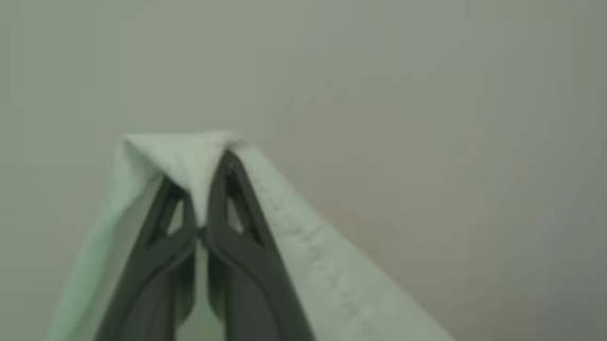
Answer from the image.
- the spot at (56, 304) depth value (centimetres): 30
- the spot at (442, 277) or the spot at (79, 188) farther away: spot at (442, 277)
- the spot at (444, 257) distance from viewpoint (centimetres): 43
